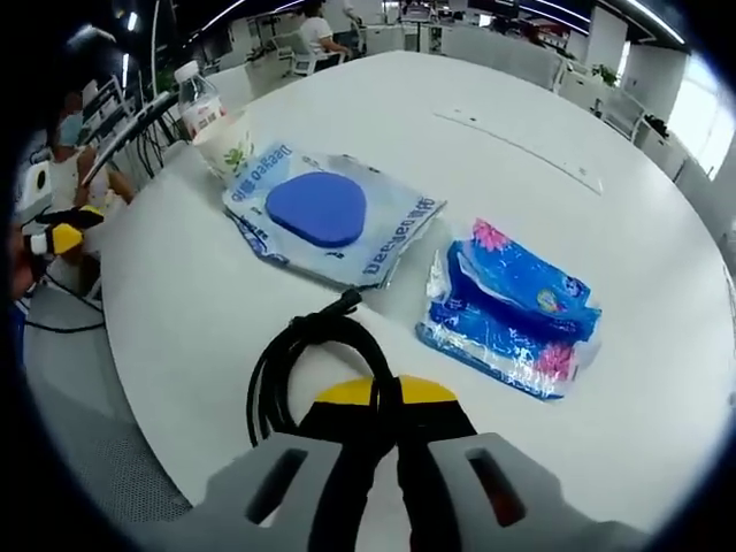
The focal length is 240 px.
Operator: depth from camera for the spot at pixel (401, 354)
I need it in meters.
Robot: about 0.152 m
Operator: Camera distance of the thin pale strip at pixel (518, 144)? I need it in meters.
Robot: about 0.276 m
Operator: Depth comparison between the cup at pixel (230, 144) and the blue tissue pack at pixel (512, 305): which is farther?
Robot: the cup
